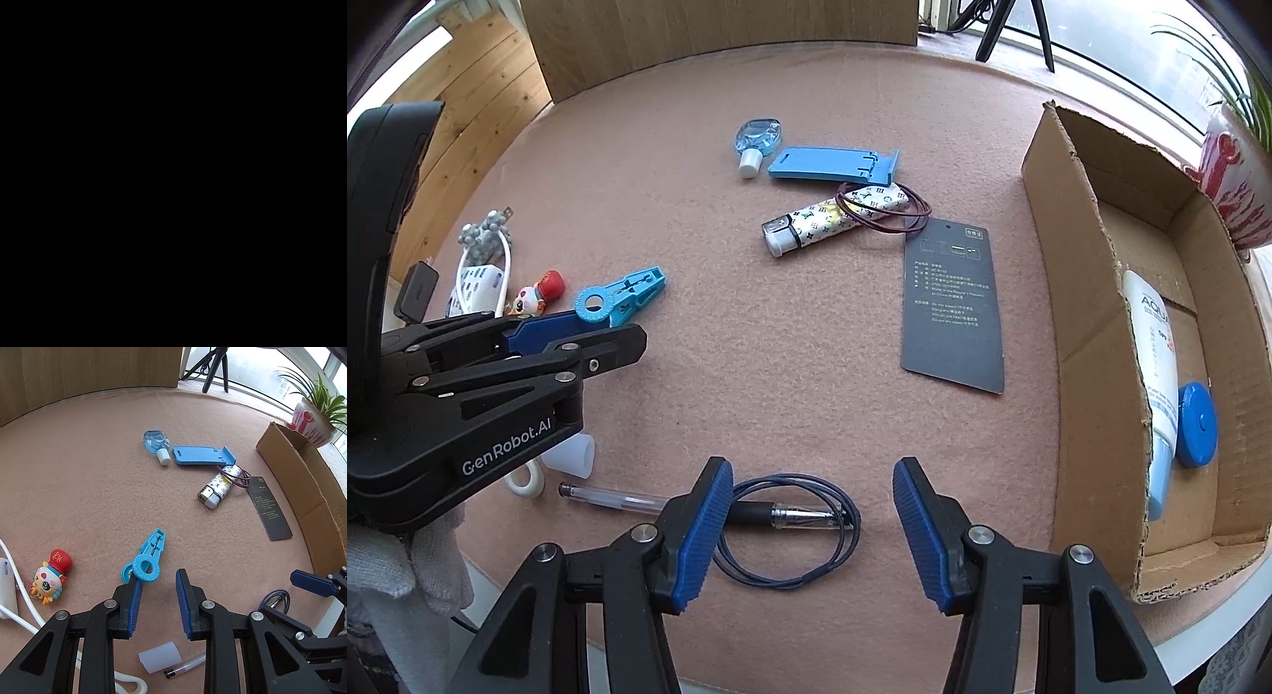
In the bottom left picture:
Measured from the camera, the light-blue plastic clip at 148,558 is 11.1 cm away.
From where the picture was taken, the translucent cap at 160,656 is about 9.2 cm away.
Measured point to point, point 166,670 and point 209,624 are 8.2 cm apart.
The vector from the light-blue plastic clip at 148,558 to point 133,444 has a length of 15.1 cm.
The distance from the camera to point 133,444 is 19.1 cm.
Along the camera's viewing axis, point 240,456 is 22.8 cm out.
